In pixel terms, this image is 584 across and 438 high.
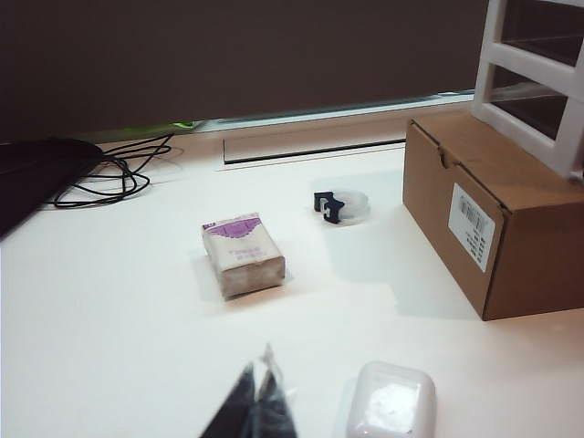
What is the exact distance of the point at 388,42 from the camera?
0.64 metres

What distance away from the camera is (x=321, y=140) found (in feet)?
1.97

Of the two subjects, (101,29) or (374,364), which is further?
(101,29)

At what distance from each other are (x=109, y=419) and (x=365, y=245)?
238 mm

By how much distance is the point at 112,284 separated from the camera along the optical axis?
0.35 meters

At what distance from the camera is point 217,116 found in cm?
66.8

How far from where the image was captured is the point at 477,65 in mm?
670

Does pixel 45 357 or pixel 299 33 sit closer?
pixel 45 357

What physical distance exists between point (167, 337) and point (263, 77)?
46.2 cm

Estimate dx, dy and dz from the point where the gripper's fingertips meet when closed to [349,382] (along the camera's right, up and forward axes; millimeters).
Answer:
(40, -63, 163)

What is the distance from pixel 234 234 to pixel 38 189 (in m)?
0.29

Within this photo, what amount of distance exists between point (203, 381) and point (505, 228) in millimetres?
211

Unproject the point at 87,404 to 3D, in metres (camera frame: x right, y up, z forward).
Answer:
(-0.131, -0.113, 0.256)

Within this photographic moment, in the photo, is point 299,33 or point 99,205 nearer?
point 99,205

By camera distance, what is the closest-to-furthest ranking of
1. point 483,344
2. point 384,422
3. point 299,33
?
point 384,422, point 483,344, point 299,33

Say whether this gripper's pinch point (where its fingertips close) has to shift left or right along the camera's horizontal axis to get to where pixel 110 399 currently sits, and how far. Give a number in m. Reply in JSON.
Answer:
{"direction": "left", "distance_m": 0.108}

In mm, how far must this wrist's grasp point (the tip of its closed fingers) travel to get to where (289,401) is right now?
170

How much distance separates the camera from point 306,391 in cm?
25.5

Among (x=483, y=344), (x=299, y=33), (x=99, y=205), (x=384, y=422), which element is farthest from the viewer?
(x=299, y=33)

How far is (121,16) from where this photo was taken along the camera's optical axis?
58.3cm

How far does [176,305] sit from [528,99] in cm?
32.1

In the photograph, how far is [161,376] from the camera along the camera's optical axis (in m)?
0.27

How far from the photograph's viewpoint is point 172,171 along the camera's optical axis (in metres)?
0.54

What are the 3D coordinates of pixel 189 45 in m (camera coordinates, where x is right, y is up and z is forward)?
(-0.162, 0.256, 0.609)

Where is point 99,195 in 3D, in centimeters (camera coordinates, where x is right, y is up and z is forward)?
(-23.7, 2.9, 49.3)

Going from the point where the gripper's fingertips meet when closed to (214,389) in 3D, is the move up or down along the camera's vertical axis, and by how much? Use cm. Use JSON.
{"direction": "down", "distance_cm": 6.8}

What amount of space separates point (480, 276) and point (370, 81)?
1.505 ft
